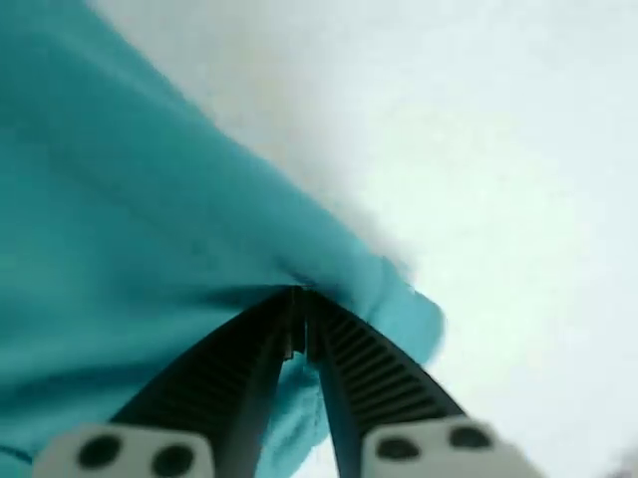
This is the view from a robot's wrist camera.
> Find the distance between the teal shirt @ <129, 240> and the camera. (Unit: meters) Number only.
0.120
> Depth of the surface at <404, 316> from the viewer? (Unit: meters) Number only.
0.137
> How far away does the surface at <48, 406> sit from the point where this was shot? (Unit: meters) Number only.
0.123
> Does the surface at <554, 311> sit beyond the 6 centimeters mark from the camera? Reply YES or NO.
YES
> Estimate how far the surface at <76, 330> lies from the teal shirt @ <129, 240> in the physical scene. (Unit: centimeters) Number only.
2.8
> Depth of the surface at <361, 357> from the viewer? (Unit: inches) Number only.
4.0
